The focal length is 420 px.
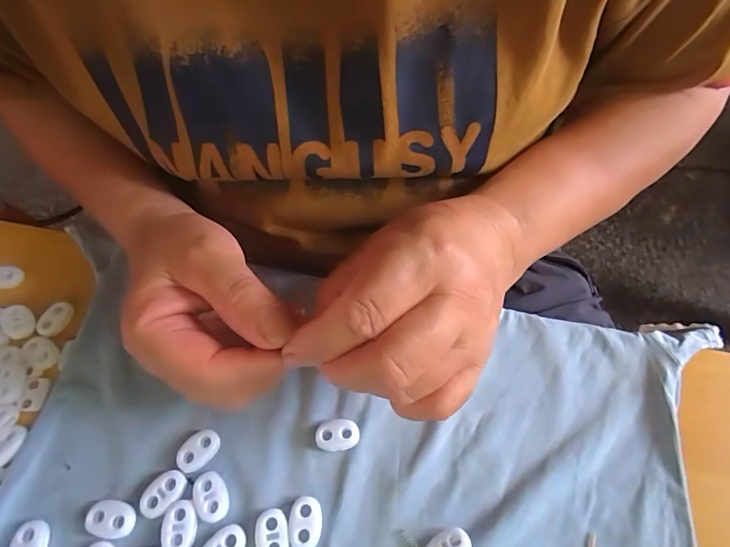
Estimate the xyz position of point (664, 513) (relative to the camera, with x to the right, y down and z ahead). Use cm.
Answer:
(14.5, 11.6, 20.2)

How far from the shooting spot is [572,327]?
0.254m

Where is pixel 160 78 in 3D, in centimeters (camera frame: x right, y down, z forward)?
(-9.8, -9.4, 20.0)

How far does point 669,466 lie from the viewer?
0.211 m

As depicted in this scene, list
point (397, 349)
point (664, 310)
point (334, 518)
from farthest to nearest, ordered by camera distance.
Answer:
point (664, 310)
point (334, 518)
point (397, 349)

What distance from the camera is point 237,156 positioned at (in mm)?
216

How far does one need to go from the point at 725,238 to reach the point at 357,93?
47.59 inches

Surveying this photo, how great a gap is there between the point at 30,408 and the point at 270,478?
137mm

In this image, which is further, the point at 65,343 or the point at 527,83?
the point at 65,343

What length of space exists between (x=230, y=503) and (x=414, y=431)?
0.098 meters

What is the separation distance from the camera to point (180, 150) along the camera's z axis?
0.221m

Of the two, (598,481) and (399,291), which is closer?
(399,291)

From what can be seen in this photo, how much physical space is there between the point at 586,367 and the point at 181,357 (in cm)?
21.7

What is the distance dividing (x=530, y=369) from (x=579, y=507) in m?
0.071

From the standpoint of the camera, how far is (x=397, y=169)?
0.216m

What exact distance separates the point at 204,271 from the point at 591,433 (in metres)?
0.211

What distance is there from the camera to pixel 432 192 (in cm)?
24.8

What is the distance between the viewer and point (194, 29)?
188 millimetres

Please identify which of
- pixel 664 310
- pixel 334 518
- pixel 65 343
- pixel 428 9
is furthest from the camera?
pixel 664 310

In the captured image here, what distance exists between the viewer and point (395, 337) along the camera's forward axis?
150mm

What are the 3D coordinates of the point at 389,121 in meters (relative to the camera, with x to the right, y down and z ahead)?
(0.012, -0.073, 0.201)

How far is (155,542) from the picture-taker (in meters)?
0.194

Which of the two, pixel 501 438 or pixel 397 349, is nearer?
pixel 397 349
